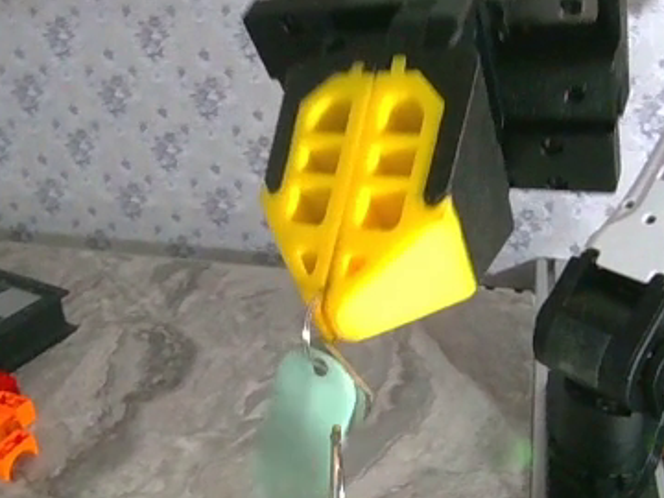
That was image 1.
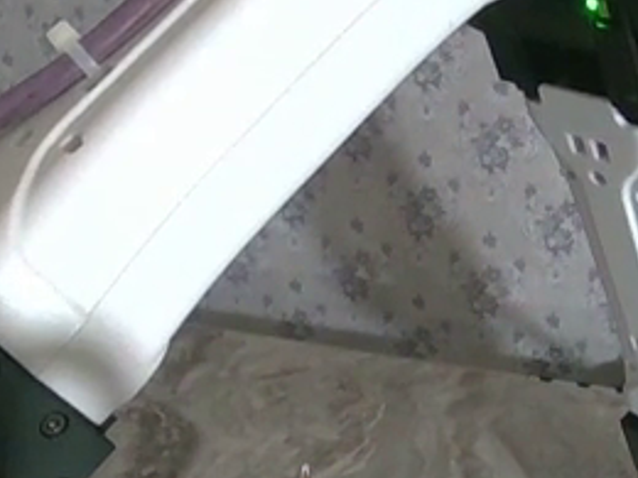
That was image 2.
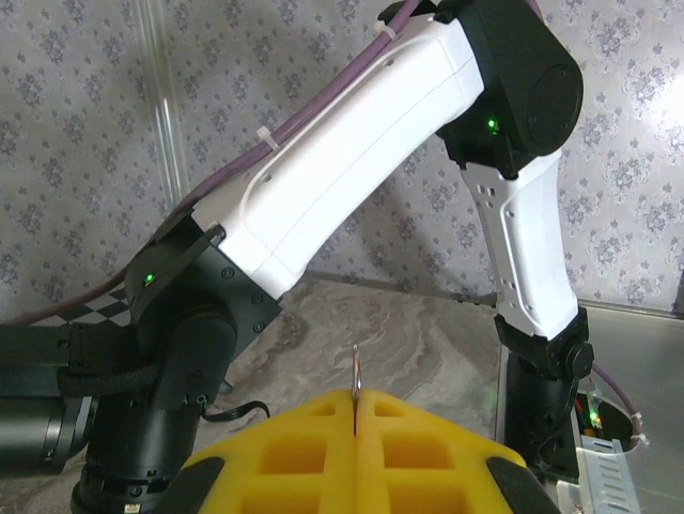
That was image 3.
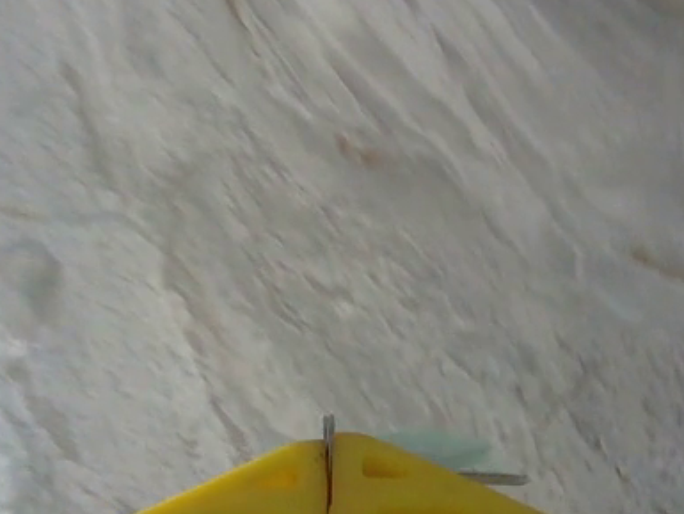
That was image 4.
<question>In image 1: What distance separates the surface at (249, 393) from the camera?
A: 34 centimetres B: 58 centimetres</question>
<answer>B</answer>
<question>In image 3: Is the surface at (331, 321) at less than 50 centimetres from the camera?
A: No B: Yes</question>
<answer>A</answer>
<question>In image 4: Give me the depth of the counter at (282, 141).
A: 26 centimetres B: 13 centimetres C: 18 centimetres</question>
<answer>C</answer>
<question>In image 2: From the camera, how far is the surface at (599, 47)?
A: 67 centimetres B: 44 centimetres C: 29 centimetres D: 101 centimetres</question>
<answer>C</answer>
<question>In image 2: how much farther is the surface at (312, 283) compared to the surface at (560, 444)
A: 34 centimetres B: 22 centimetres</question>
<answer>B</answer>
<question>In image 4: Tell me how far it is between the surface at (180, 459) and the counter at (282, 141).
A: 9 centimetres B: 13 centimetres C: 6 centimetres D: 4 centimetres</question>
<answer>A</answer>
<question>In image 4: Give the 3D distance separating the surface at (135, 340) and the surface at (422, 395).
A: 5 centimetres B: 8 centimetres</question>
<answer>B</answer>
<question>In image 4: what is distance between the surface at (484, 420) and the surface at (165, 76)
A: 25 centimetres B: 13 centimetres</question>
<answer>B</answer>
